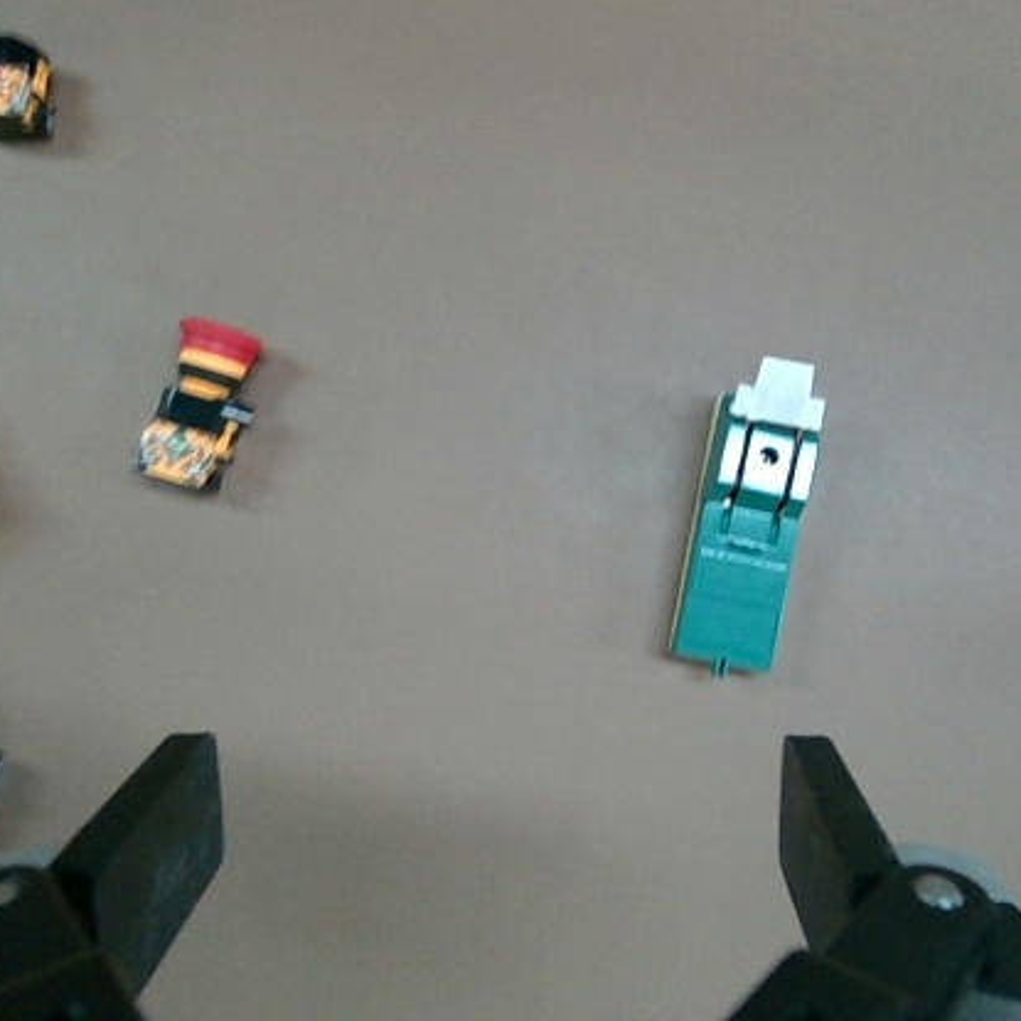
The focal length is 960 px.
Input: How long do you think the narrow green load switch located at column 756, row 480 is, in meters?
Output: around 0.140m
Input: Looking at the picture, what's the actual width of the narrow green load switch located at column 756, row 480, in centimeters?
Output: About 4.5cm, judging by the image.
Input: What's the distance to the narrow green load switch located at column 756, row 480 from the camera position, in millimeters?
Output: I'd estimate 403mm.
